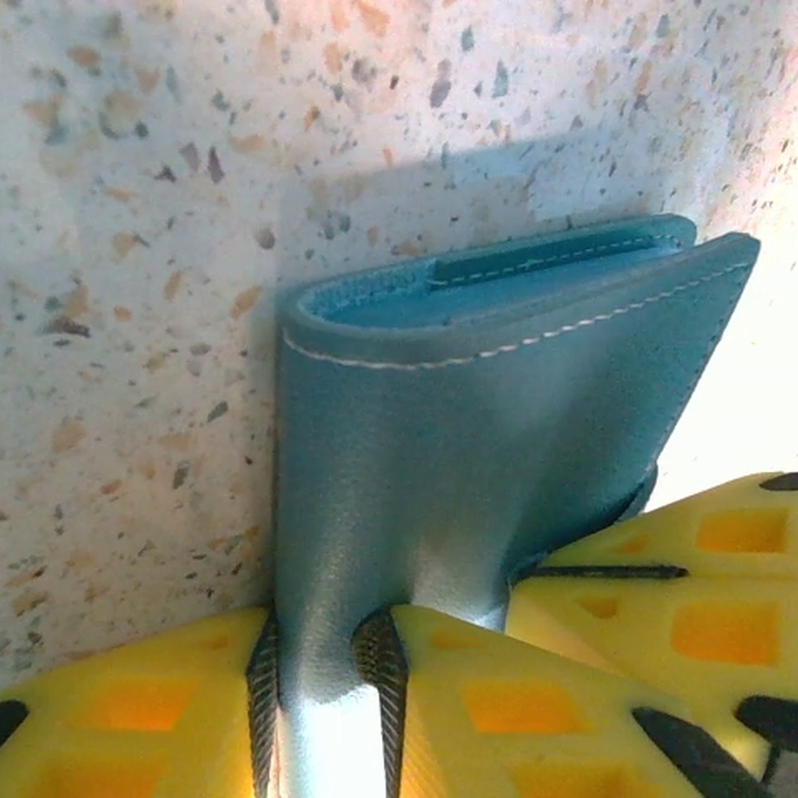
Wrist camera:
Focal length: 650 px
Prompt: fingers to the wallet located at column 481, row 403 how far
Give it in mm.
Response: 44

